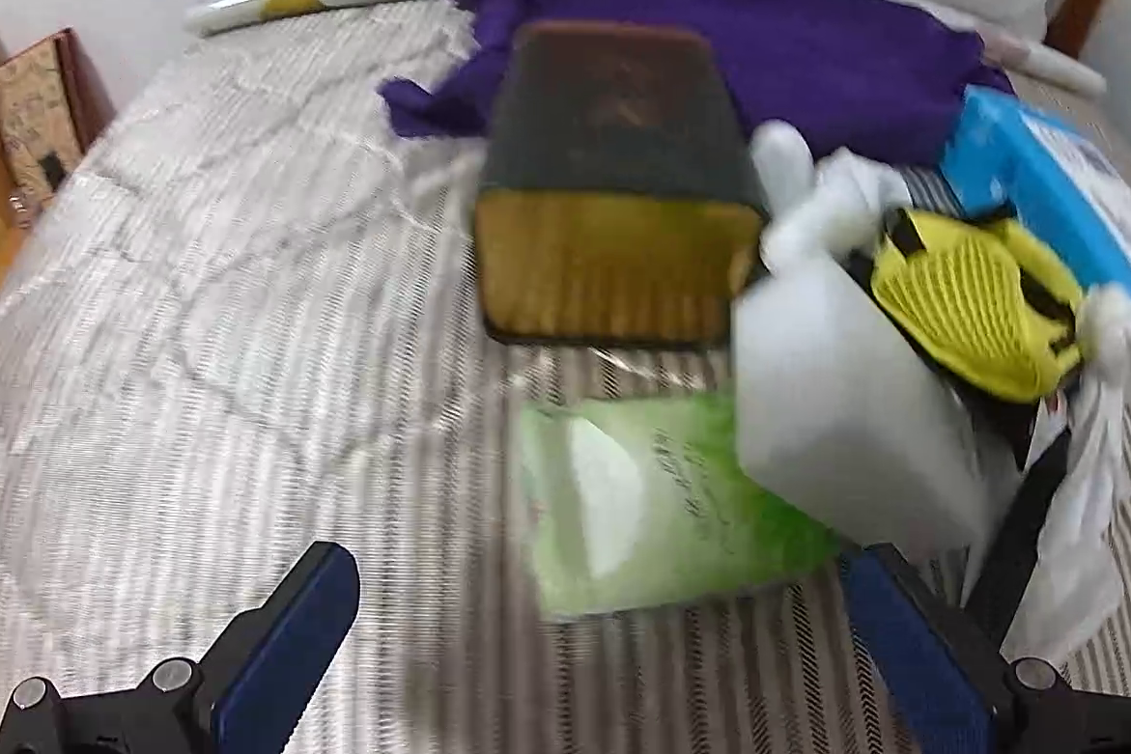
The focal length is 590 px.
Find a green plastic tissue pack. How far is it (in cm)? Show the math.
Position in the image: (638, 499)
Opposite edges: (664, 398), (690, 601)
Apparent size = sqrt((690 - 664)^2 + (601 - 398)^2) = 205 px
Real size ≈ 4.9 cm
Depth = focal length * real size / apparent size = 590 * 4.9 / 205 = 14.1 cm
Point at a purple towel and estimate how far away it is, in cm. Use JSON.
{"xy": [868, 76], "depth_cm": 32.6}
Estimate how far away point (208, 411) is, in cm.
16.7
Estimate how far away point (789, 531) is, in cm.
13.5
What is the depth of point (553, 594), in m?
0.131
